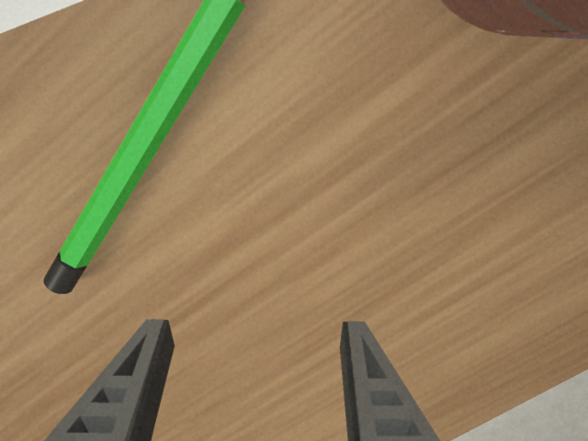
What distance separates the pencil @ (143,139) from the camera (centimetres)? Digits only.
14.3
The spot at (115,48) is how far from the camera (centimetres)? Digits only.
14.2
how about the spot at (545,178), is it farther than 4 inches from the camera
Yes
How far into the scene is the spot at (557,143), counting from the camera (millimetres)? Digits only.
156
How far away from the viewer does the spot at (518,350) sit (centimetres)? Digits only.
19.0
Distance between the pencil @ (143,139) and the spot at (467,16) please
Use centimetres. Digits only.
10.2
